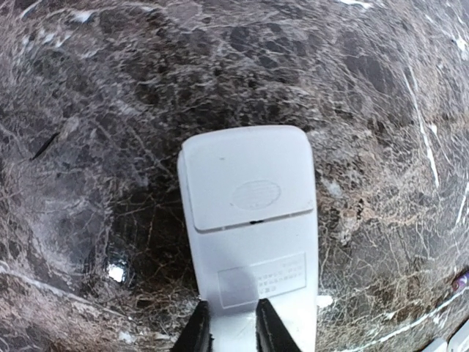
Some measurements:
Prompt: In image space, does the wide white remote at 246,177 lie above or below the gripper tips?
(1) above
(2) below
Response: 1

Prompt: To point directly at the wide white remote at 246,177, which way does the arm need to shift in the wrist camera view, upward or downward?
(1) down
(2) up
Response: 2

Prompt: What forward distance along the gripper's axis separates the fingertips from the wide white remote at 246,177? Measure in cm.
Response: 2cm

